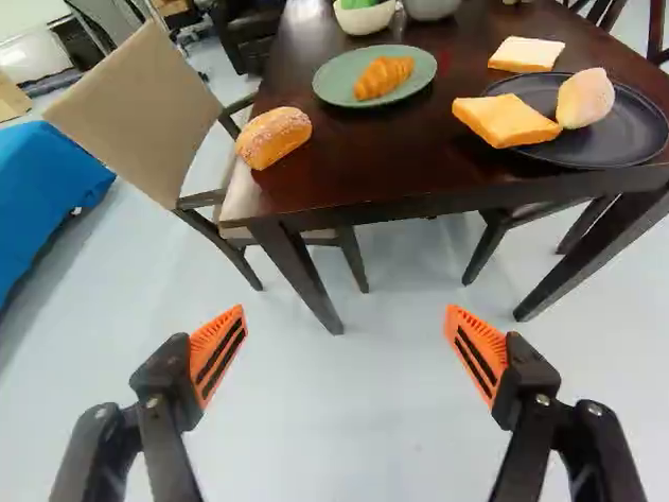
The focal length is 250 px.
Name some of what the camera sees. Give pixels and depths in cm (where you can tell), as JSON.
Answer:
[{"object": "dark plate", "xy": [636, 125]}, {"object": "green plate", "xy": [335, 84], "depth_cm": 54.6}, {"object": "bread slice", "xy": [505, 120], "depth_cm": 34.8}, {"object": "loaf", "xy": [274, 136], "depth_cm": 41.7}, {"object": "roll", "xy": [584, 98], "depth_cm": 31.8}, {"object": "tabletop", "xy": [366, 157], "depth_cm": 41.2}]

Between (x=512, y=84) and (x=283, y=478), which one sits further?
(x=283, y=478)

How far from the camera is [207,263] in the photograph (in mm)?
1321

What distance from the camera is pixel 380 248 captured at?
1151 millimetres

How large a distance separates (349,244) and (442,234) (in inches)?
23.09

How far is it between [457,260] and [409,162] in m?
0.795

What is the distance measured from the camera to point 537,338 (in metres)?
0.844

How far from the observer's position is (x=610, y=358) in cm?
76.4

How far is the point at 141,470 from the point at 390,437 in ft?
2.909

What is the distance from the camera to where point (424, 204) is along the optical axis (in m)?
0.362

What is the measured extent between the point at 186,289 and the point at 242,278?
11.55 inches

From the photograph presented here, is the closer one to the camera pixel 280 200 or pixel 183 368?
pixel 183 368

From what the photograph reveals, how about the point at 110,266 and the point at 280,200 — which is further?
the point at 110,266

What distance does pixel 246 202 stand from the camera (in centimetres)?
40.4

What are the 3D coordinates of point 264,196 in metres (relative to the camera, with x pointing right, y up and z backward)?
(-0.108, 0.084, -0.403)

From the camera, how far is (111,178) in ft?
5.955

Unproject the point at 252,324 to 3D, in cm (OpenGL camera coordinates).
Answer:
(-34.6, -31.3, -108.4)

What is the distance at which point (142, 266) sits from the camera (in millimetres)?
1405
